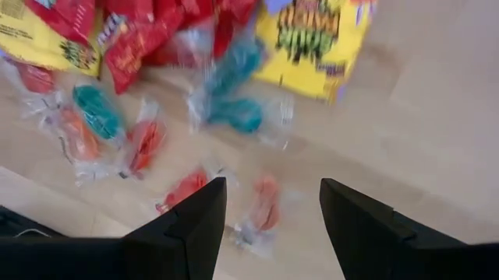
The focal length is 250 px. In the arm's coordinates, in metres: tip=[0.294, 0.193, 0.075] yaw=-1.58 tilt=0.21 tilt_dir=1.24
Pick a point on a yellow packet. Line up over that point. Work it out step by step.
Yellow packet: pixel (310, 35)
Where the gripper would land: (287, 137)
Gap right in the image ≈ 0.011 m
Gap up in the image ≈ 0.068 m
Image right, in the arm's axes = (cos(yaw), sin(yaw)) = (cos(-1.58), sin(-1.58)) = (-0.009, -1.000)
Image up, in the arm's axes = (-sin(yaw), cos(yaw)) = (1.000, -0.009)
Move = gap right · image right + gap up · image up = 0.011 · (-0.009, -1.000) + 0.068 · (1.000, -0.009) = (0.068, -0.012) m
New position = tip + move = (0.294, 0.193) + (0.068, -0.012) = (0.362, 0.181) m
Length of the move = √(0.068² + (-0.012)²) = 0.069 m
Lined up already (within 0.02 m)? 0.069 ≥ 0.02, so no
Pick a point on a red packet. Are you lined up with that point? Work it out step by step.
Red packet: pixel (68, 15)
Where the gripper would land: (287, 137)
Gap right in the image ≈ -0.147 m
Gap up in the image ≈ 0.083 m
Image right, in the arm's axes = (cos(yaw), sin(yaw)) = (cos(-1.58), sin(-1.58)) = (-0.009, -1.000)
Image up, in the arm's axes = (-sin(yaw), cos(yaw)) = (1.000, -0.009)
Move = gap right · image right + gap up · image up = -0.147 · (-0.009, -1.000) + 0.083 · (1.000, -0.009) = (0.084, 0.146) m
New position = tip + move = (0.294, 0.193) + (0.084, 0.146) = (0.378, 0.339) m
Length of the move = √(0.084² + 0.146²) = 0.168 m
Lined up (within 0.02 m)? 0.168 ≥ 0.02, so no
